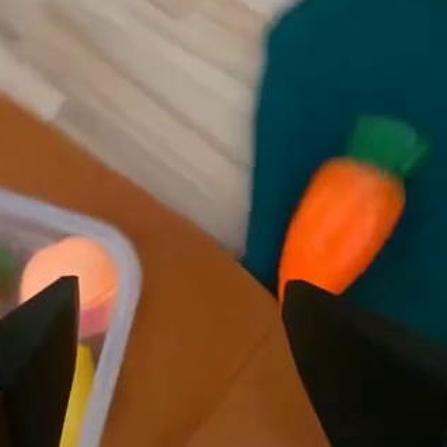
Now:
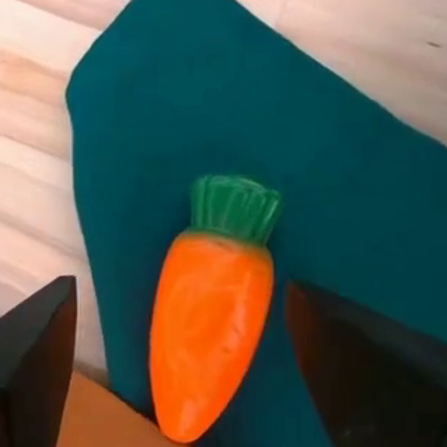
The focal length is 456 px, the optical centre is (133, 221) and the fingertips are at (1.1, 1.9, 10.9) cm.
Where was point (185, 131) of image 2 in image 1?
[359, 82]
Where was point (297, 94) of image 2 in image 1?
out of view
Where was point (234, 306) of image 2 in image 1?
[367, 216]
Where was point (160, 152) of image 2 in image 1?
[333, 95]
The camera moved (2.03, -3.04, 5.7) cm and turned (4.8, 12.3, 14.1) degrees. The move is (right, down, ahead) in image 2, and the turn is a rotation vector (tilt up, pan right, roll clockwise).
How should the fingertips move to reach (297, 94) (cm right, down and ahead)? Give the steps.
Match in image 1: out of view, so can't triangulate
Depth by eye ≈ 17.7 cm
Right of the camera = (x - centre x) × depth / focal length = (297 - 133) × 17.7 / 456 = 6.4 cm
Down from the camera = (y - centre y) × depth / focal length = (94 - 221) × 17.7 / 456 = -4.9 cm
Offset = (right, down, depth) - fingertips = (6.4, -4.9, 17.7) - (1.1, 1.9, 10.9) = (5.3, -6.8, 6.8) cm
If I closed now, would that point be between the fingertips? no
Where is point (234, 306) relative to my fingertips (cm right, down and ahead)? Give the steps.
Match in image 1: (367, 216)
Lens distortion: small
Without the rotation = (367, 216) rotated by (-4.8, -12.3, -14.1) degrees = (252, 212)
Shift in y = 212 - 306 = -94 px
Pixels from centre = 212 - 221 = -9 px
Depth = (focal length × move down - pixels from centre × move ahead) / shift = (456 × (-3.04) - (-9) × 5.7) / (-94) = (-1386.24 - (-51.3)) / (-94) = -1334.94 / (-94) = 14.2 cm
Right of the camera = (x - centre x) × depth / focal length = (234 - 133) × 14.2 / 456 = 3.1 cm
Down from the camera = (y - centre y) × depth / focal length = (306 - 221) × 14.2 / 456 = 2.6 cm
Offset = (right, down, depth) - fingertips = (3.1, 2.6, 14.2) - (1.1, 1.9, 10.9) = (2.0, 0.7, 3.3) cm
If I closed now, would that point be between the fingertips? no
